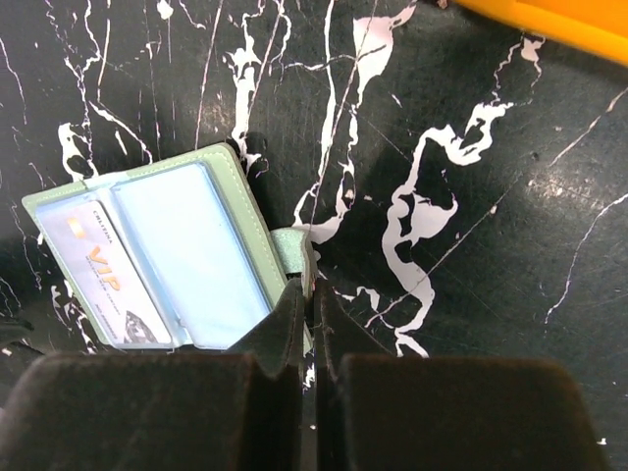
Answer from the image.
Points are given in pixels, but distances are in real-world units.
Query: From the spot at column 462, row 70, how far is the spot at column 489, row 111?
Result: 15mm
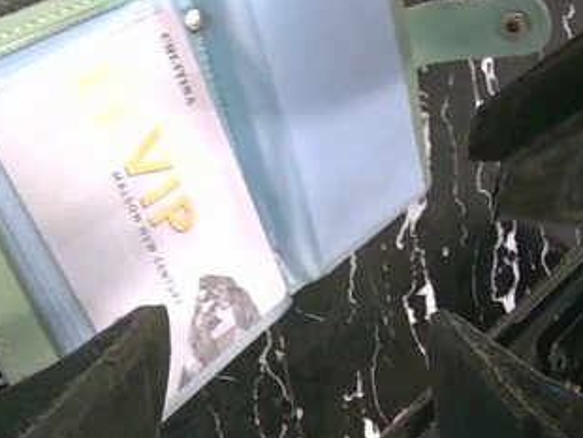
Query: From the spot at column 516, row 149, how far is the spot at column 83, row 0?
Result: 102mm
